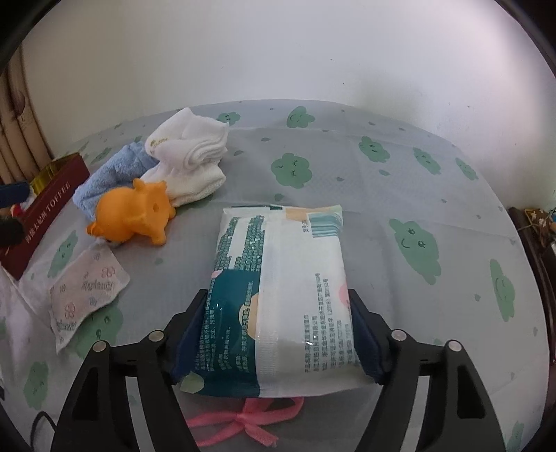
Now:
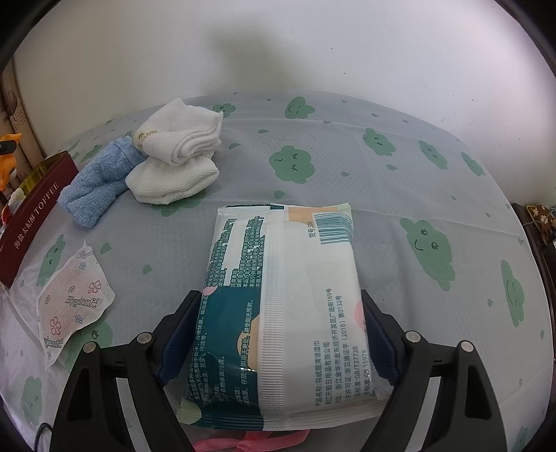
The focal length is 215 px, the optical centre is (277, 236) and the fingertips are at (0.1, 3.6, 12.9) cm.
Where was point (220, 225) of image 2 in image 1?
[225, 222]
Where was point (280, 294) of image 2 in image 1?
[276, 277]
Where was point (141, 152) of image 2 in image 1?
[153, 157]
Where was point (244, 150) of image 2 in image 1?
[248, 157]
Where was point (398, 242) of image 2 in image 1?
[386, 240]
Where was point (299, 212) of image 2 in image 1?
[295, 212]
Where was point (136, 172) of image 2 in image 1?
[148, 175]
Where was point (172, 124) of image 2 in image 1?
[182, 133]
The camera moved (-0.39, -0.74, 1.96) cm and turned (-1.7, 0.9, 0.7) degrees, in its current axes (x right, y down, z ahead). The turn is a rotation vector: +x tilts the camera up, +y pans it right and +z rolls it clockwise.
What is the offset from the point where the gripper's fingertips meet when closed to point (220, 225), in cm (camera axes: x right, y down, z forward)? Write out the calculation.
Match in image 1: (225, 222)
Lens distortion: small
Without the rotation = (225, 222) rotated by (1.7, -0.9, -0.7) degrees = (221, 216)
Parallax in y = 216 - 225 = -9 px, too small to triangulate
Depth by eye ≈ 13.5 cm
Right of the camera = (x - centre x) * depth / focal length = (220 - 277) * 13.5 / 215 = -3.6 cm
Down from the camera = (y - centre y) * depth / focal length = (225 - 236) * 13.5 / 215 = -0.7 cm
From the fingertips = (right, down, depth) - fingertips = (-3.6, -0.7, 13.5) - (0.1, 3.6, 12.9) = (-3.7, -4.3, 0.6) cm
Would the fingertips close on that exact spot? no
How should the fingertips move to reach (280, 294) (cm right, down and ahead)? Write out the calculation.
Match in image 1: (276, 277)
Lens distortion: small
Without the rotation = (276, 277) rotated by (1.7, -0.9, -0.7) degrees = (273, 270)
Parallax in y = 270 - 294 = -24 px
Pixels from centre = 270 - 236 = 34 px
Depth = (focal length * move down - pixels from centre * move ahead) / parallax = (215 * (-0.74) - 34 * 1.96) / (-24) = (-159.1 - 66.64) / (-24) = -225.74 / (-24) = 9.4 cm
Right of the camera = (x - centre x) * depth / focal length = (280 - 277) * 9.4 / 215 = 0.1 cm
Down from the camera = (y - centre y) * depth / focal length = (294 - 236) * 9.4 / 215 = 2.5 cm
From the fingertips = (right, down, depth) - fingertips = (0.1, 2.5, 9.4) - (0.1, 3.6, 12.9) = (0.0, -1.1, -3.5) cm
Would the fingertips close on that exact spot? no
